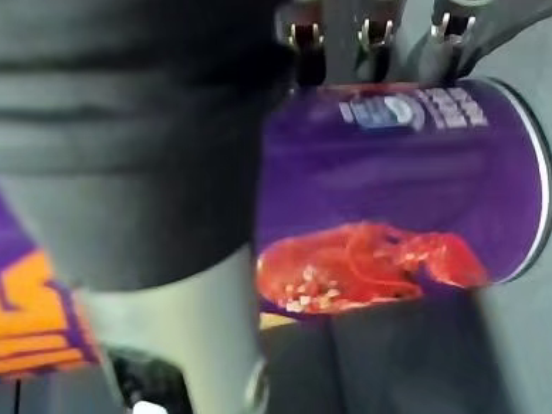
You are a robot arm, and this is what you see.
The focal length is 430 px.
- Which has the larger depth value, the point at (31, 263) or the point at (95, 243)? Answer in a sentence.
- As for the point at (31, 263) and the point at (95, 243), the farther away is the point at (31, 263).
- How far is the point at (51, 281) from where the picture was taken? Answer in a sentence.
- The camera sees the point at (51, 281) at a depth of 3.8 inches.
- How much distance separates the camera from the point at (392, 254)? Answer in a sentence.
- Relative to the camera, the point at (392, 254) sits at a depth of 4.5 inches.
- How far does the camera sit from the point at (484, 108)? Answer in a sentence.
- Seen from the camera, the point at (484, 108) lies at a depth of 4.6 inches.
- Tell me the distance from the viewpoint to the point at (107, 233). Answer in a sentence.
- The point at (107, 233) lies at roughly 2.3 inches from the camera.
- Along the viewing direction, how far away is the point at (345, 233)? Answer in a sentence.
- The depth of the point at (345, 233) is 4.3 inches.
